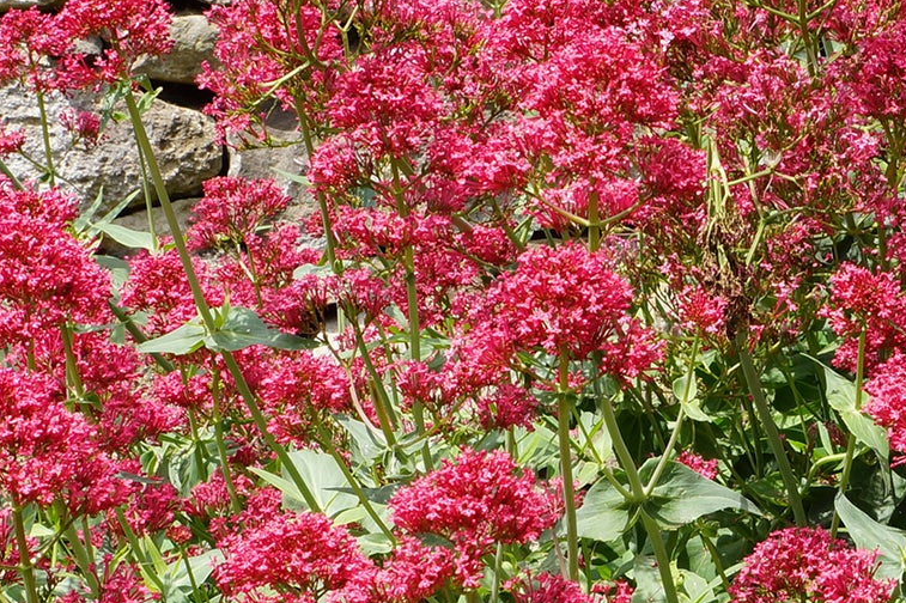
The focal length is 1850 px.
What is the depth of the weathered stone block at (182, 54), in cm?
616.4
